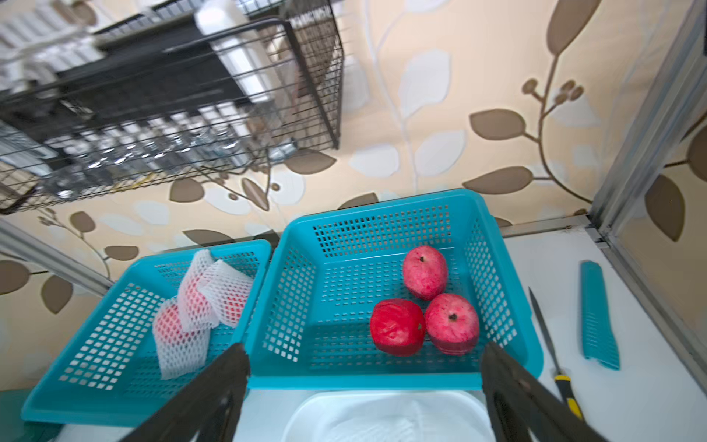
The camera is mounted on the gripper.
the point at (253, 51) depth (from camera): 14 centimetres
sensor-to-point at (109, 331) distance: 48 centimetres
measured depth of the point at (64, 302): 63 centimetres
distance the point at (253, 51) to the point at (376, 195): 32 centimetres
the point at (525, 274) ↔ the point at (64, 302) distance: 105 centimetres
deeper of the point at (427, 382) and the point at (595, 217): the point at (595, 217)
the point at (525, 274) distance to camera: 39 centimetres
